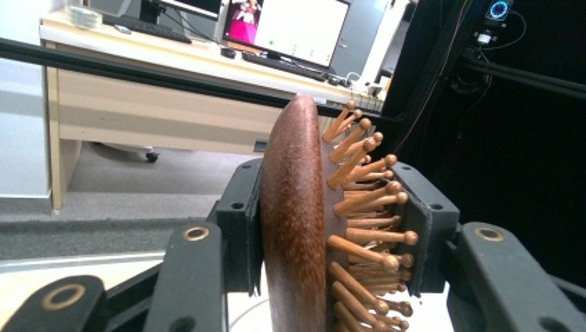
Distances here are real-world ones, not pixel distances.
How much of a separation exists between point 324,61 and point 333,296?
1.770 metres

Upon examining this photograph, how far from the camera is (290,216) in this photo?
0.235 feet

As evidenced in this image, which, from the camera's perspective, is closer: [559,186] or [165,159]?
[559,186]

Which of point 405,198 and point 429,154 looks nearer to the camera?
point 405,198

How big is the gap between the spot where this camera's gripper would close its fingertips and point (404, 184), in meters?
0.032

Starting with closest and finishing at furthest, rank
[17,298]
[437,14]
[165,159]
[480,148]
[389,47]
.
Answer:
[17,298] → [437,14] → [480,148] → [165,159] → [389,47]

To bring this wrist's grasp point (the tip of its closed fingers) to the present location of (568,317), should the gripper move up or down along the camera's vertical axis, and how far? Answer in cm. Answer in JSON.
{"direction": "down", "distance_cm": 1.7}

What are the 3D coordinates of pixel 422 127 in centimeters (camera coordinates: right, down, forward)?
(56.8, -16.9, 132.3)

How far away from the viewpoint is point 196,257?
0.062 m

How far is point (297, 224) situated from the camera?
0.071m

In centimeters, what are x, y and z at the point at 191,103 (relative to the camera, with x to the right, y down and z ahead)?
(-42.8, -26.4, 125.2)

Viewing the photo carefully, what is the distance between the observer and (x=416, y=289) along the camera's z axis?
8.2 centimetres

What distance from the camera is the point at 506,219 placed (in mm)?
1177

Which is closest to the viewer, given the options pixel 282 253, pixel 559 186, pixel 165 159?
pixel 282 253

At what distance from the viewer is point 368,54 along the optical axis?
4753 millimetres

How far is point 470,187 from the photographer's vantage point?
4.265 feet

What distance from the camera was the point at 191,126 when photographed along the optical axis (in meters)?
1.311

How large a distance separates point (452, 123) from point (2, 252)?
5.911 feet

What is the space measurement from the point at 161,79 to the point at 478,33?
1.213 metres

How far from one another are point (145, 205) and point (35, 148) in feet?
1.581

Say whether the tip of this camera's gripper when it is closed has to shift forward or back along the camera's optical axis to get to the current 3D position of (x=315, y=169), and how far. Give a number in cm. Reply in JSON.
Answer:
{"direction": "back", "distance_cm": 3.6}

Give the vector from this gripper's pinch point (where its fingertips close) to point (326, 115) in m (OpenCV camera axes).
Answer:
(0.117, -0.201, 1.037)

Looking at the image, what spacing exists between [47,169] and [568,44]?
191.5cm

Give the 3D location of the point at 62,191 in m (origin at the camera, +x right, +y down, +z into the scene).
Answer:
(-0.974, 0.107, 1.255)

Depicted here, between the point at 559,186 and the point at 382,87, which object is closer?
the point at 559,186

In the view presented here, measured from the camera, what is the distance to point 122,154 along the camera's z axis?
1.742m

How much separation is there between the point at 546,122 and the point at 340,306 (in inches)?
52.13
